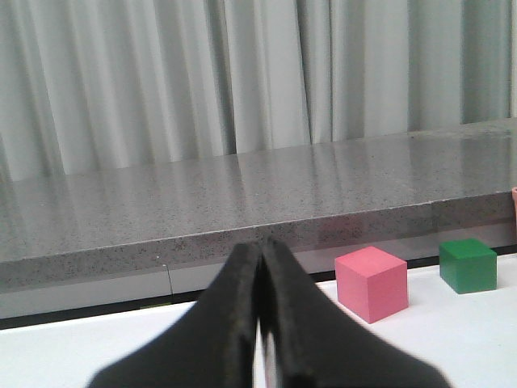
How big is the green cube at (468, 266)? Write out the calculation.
Physical size ≈ 6.9 cm
Edges: (467, 238), (469, 292)
Apparent size = √((469 - 467)² + (292 - 238)²) = 54 px
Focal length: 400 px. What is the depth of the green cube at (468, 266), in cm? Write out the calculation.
Distance = focal length · physical size / apparent size = 400 · 6.9 / 54 = 51.1 cm
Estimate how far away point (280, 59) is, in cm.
113.4
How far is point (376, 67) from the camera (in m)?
1.19
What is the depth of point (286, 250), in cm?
11.2
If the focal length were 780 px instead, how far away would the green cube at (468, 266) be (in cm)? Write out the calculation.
Distance = focal length · physical size / apparent size = 780 · 6.9 / 54 = 99.7 cm
